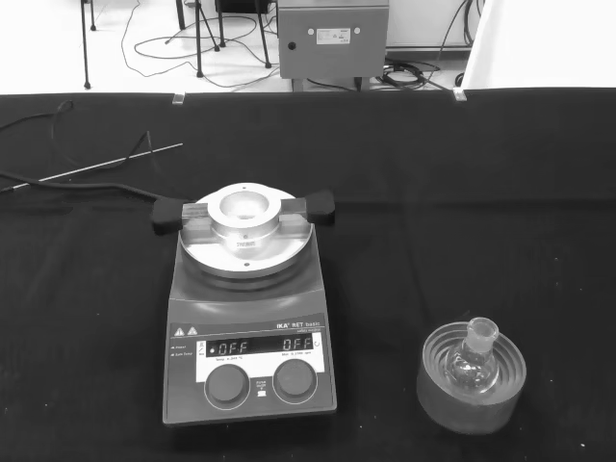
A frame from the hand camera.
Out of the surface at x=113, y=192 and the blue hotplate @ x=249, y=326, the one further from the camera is the surface at x=113, y=192.
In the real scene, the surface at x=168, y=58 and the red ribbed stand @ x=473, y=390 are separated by 2653 mm, point to point.
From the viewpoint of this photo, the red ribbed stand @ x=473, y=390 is 543 mm away.
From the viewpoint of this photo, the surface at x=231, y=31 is 3138 mm away.
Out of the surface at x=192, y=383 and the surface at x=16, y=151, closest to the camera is the surface at x=192, y=383.
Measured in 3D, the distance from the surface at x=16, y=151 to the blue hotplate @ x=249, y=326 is 539 mm.
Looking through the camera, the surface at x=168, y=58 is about 2860 mm away.
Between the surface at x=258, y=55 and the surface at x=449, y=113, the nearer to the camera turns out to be the surface at x=449, y=113.
